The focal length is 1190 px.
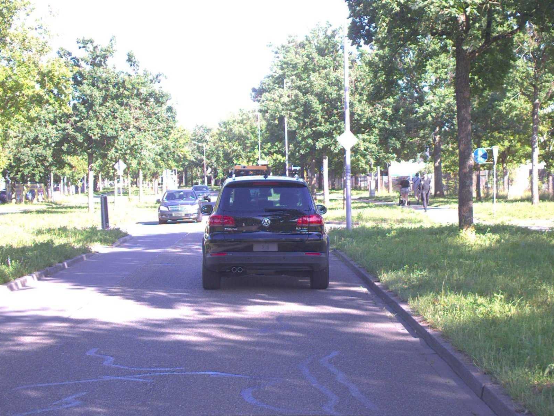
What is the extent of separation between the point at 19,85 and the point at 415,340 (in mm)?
25725

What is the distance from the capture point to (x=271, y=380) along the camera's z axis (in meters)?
9.38

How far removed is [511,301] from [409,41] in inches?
593

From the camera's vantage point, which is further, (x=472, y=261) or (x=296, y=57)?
(x=296, y=57)

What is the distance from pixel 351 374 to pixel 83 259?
49.9ft

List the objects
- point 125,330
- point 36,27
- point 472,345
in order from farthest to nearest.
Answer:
point 36,27, point 125,330, point 472,345

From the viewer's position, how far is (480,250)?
69.4 ft

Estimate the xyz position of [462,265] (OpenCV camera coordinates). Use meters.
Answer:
(2.85, 0.87, 18.22)

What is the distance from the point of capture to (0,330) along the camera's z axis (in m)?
13.1

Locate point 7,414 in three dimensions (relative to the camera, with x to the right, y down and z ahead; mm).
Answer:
(-1809, 1379, 8008)

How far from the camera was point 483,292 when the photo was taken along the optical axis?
44.6ft

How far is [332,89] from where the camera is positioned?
174 feet

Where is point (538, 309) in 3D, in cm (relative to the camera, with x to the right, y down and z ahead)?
(268, 103, 1209)

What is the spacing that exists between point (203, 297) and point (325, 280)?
1744 millimetres

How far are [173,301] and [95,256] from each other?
10.3 meters

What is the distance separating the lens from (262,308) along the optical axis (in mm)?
14825

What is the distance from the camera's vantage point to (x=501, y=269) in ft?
55.3

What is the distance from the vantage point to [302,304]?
15388 mm

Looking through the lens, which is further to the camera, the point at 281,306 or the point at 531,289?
the point at 281,306

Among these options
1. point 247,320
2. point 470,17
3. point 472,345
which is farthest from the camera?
point 470,17

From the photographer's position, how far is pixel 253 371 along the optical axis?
32.3 ft

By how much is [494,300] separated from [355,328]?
61.7 inches

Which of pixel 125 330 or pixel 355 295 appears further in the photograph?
pixel 355 295
